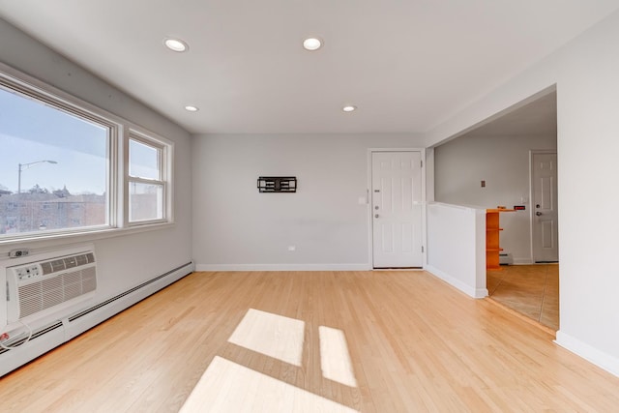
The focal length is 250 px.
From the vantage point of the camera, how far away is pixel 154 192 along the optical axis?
341 cm

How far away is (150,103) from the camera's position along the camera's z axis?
2996 millimetres

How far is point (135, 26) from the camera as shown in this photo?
1.68 metres

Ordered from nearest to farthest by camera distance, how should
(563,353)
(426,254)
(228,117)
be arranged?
(563,353)
(228,117)
(426,254)

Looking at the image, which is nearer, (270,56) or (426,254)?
(270,56)

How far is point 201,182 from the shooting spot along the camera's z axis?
4.22 meters

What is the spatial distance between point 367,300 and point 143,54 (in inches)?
126

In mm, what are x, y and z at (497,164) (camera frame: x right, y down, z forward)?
(3428, -758, 4516)

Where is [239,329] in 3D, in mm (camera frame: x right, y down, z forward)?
(-628, 1100, 2219)

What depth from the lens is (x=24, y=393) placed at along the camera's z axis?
1481 mm

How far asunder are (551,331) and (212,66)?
3.69 meters

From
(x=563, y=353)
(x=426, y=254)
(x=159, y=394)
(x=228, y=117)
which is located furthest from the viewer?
(x=426, y=254)

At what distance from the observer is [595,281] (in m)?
1.71

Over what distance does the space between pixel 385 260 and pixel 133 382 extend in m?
3.61

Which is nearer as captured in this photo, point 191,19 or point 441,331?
point 191,19

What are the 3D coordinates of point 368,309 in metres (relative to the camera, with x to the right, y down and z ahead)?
(0.63, 1.10, 2.65)

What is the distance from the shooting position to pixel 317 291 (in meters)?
3.19

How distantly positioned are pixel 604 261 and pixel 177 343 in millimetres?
3136

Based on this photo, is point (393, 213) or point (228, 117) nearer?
point (228, 117)

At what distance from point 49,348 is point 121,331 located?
1.45 feet

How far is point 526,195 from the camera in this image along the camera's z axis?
14.8 feet

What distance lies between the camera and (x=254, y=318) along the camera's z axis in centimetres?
243

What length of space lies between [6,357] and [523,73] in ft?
14.9
